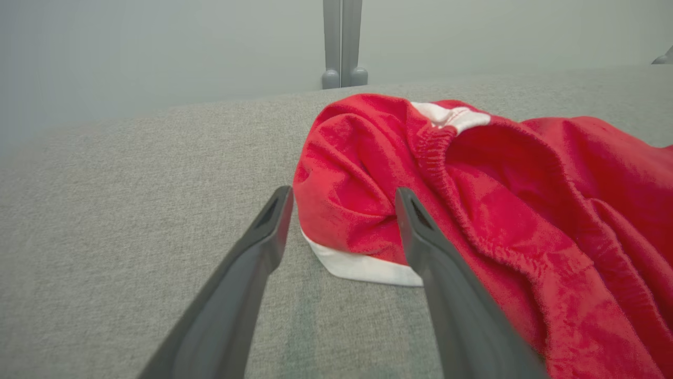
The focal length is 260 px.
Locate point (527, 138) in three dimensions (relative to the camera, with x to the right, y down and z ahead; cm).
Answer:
(10.5, -2.3, 13.8)

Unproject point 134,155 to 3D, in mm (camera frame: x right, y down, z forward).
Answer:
(-179, -23, 222)

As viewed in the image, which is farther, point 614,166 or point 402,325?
point 614,166

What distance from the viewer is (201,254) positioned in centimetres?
15.6

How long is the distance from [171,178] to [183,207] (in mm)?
35

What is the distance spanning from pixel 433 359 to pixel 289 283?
0.081m

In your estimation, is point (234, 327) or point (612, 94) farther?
point (612, 94)

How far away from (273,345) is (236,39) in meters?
0.529

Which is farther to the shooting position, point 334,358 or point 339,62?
point 339,62

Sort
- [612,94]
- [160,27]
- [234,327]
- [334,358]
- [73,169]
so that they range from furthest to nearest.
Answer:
[160,27]
[612,94]
[73,169]
[334,358]
[234,327]

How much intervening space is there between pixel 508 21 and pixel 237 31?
0.562 metres

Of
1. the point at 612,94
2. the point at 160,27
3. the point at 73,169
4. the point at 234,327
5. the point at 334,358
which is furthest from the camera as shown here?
the point at 160,27

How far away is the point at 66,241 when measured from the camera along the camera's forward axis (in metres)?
0.164

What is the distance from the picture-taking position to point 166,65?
499 millimetres

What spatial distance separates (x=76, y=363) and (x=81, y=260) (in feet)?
0.206

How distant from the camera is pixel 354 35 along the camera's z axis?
514mm

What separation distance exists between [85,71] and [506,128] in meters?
0.707

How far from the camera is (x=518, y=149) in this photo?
144 millimetres

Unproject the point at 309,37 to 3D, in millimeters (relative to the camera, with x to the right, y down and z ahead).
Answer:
(-52, -285, 503)

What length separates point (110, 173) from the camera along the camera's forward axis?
0.680 ft

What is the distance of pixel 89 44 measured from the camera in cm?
44.7

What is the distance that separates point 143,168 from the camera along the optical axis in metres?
0.209

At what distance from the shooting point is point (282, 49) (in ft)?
1.685
